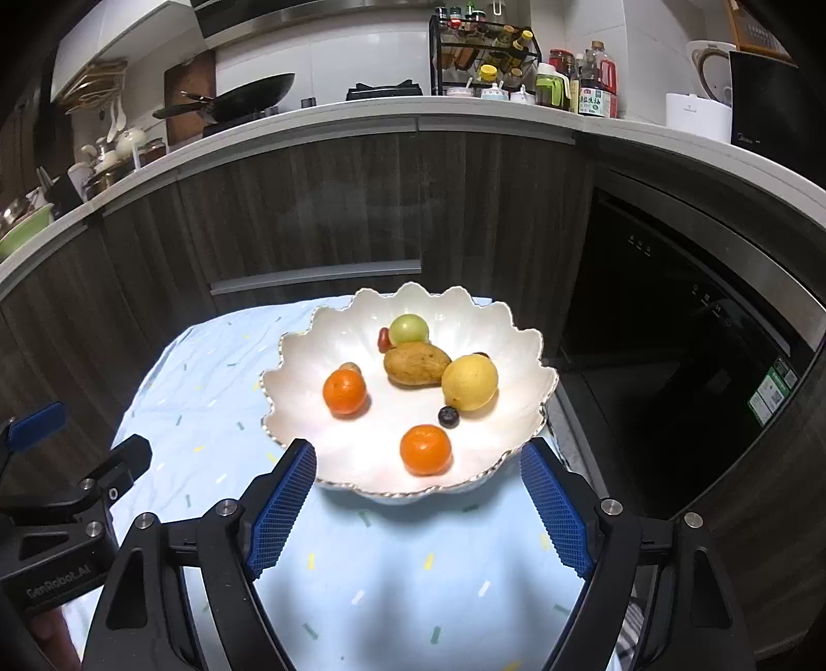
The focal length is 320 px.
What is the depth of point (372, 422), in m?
0.32
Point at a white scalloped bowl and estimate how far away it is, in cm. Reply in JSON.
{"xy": [356, 450], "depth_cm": 29.4}
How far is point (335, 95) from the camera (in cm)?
84.9
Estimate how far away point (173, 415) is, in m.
0.33
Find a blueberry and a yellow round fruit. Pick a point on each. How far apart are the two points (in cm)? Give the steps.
Blueberry: pixel (448, 415), depth ≈ 31.1 cm
Yellow round fruit: pixel (471, 378), depth ≈ 29.7 cm
Gap across the image ≈ 4.3 cm
Depth gap = 31.1 − 29.7 = 1.4 cm
Distance = √(gap across the image² + depth gap²) = √(4.3² + 1.4²) = 4.5 cm
